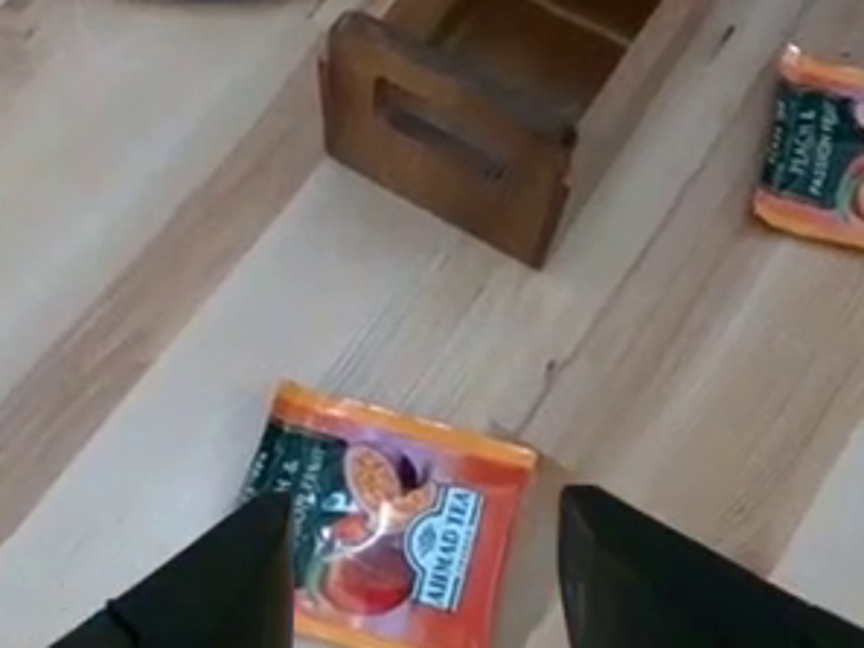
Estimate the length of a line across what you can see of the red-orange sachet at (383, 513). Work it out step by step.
Real size ≈ 6.4 cm
Edges: (347, 647), (410, 417)
Size in the image = √((410 − 347)² + (647 − 417)²) = 238 px
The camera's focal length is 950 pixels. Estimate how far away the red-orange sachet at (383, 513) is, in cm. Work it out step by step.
Distance from the camera = focal length × real size ÷ size in the image = 950 × 6.4 ÷ 238 = 25.5 cm
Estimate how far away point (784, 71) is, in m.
0.299
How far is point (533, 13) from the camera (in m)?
0.303
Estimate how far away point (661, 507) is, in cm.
25.7
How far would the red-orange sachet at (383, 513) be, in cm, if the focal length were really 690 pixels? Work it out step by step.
Distance from the camera = focal length × real size ÷ size in the image = 690 × 6.4 ÷ 238 = 18.6 cm
